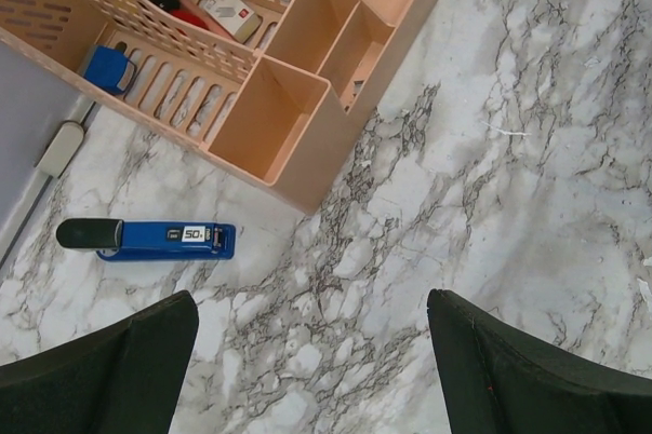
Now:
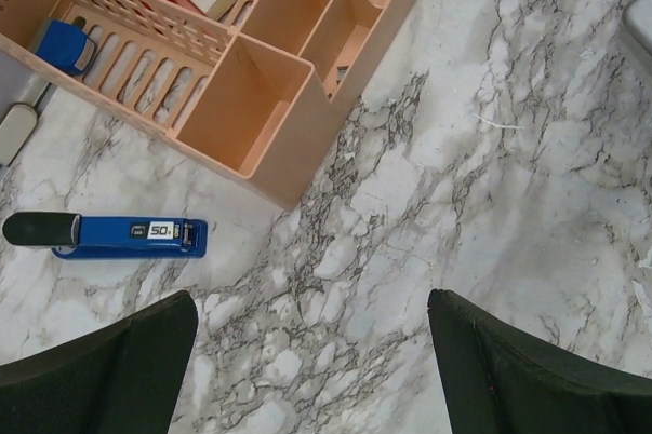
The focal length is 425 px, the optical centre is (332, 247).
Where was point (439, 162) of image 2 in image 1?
[450, 168]
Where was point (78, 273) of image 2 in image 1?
[119, 274]
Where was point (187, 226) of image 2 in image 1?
[217, 230]
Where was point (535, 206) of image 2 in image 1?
[542, 208]
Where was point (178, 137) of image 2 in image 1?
[210, 149]
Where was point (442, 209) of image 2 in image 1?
[453, 212]
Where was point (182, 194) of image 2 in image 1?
[212, 201]
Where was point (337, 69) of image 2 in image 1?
[354, 83]
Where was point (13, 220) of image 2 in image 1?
[64, 226]
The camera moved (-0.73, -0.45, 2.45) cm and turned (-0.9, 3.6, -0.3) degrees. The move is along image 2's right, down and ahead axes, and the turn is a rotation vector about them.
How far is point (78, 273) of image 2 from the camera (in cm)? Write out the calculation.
In image 1: (119, 274)
Lens distortion: small
With the camera's turn undone = (119, 274) rotated by (0.9, -3.6, 0.3) degrees = (85, 267)
Disparity in x = 85 - 78 = 7 px, too small to triangulate
Depth by eye ≈ 37.9 cm
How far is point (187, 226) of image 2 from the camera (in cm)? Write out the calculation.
In image 1: (217, 230)
Lens distortion: small
With the camera's turn undone = (217, 230) rotated by (0.9, -3.6, 0.3) degrees = (188, 222)
Disparity in y = 222 - 226 = -4 px, too small to triangulate
Depth by eye ≈ 33.3 cm
